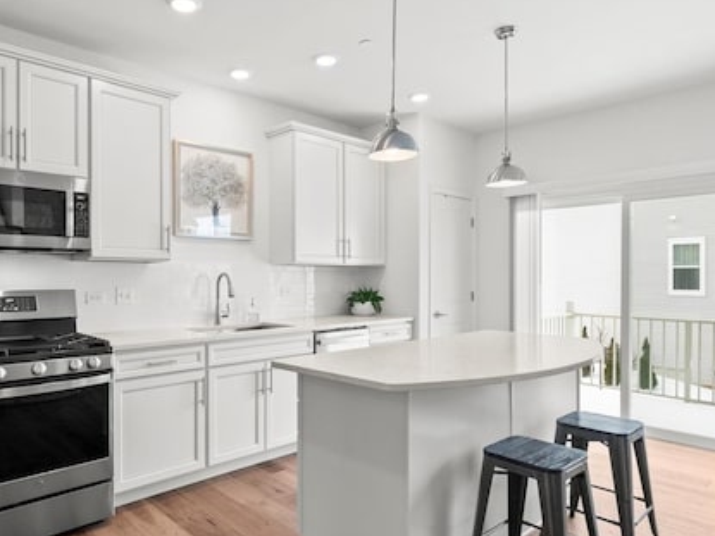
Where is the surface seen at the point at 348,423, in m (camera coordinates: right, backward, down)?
(-0.04, -2.29, 0.64)

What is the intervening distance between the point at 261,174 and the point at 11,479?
278cm

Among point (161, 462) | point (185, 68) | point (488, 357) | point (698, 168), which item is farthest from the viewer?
point (698, 168)

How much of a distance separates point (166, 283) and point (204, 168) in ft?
2.96

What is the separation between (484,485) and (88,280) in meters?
2.58

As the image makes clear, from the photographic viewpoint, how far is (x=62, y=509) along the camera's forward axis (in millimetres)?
2602

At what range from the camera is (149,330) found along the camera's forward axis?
11.8 feet

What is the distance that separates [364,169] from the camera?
16.3ft

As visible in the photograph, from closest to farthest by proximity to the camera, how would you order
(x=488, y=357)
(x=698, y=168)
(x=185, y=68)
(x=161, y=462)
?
1. (x=488, y=357)
2. (x=161, y=462)
3. (x=185, y=68)
4. (x=698, y=168)

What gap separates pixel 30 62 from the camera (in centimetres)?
281

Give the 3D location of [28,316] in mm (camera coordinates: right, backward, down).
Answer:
(-1905, -3003, 279)

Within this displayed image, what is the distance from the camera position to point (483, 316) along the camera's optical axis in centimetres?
558

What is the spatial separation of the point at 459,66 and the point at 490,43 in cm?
37

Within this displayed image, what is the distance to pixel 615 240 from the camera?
4907 mm

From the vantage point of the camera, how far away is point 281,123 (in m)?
4.59

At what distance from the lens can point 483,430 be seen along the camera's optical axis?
251cm

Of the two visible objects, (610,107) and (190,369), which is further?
(610,107)

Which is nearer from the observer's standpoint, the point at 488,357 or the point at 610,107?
the point at 488,357

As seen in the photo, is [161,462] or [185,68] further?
[185,68]

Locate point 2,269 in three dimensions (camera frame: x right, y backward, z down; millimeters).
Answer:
(-2037, -2962, 9)

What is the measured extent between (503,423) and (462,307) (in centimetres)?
286

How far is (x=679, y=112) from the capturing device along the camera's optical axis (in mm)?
4551

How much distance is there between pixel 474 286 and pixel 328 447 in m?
3.54
